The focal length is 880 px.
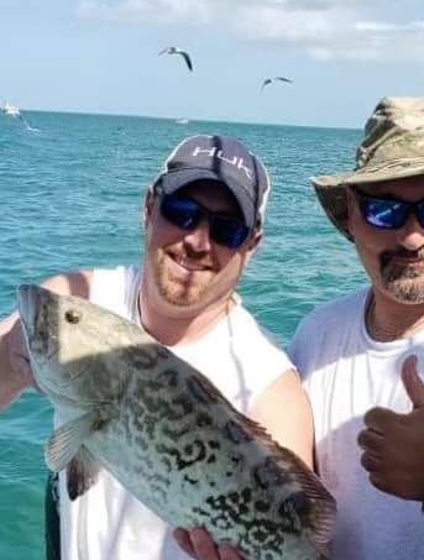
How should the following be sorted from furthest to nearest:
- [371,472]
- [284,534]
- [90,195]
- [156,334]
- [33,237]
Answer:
[90,195]
[33,237]
[156,334]
[284,534]
[371,472]

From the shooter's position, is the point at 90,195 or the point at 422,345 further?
the point at 90,195

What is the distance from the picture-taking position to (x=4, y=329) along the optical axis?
3.15 m

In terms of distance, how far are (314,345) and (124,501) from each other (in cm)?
80

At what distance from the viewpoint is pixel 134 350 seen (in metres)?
2.71

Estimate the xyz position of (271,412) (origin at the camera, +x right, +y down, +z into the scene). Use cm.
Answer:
(19, 41, 273)

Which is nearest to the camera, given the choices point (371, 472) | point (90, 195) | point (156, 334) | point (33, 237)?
point (371, 472)

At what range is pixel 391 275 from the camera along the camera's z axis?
8.57ft

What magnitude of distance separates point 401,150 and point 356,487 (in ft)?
3.42

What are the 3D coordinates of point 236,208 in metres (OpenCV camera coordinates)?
(0.08, -0.23, 2.81)

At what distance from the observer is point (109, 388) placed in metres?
2.71

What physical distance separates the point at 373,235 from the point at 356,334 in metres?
0.33

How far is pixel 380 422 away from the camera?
2.01 metres

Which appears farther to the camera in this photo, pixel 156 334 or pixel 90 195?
pixel 90 195

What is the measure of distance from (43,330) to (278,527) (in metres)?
0.95

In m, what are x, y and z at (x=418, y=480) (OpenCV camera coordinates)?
(0.47, 0.46, 1.96)

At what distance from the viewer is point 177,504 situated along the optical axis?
2.54 meters

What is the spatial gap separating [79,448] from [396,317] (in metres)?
1.04

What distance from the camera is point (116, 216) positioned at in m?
26.2

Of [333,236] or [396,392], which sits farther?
[333,236]

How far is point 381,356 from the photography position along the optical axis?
2649mm

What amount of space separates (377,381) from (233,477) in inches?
20.6

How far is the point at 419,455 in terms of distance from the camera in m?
1.95
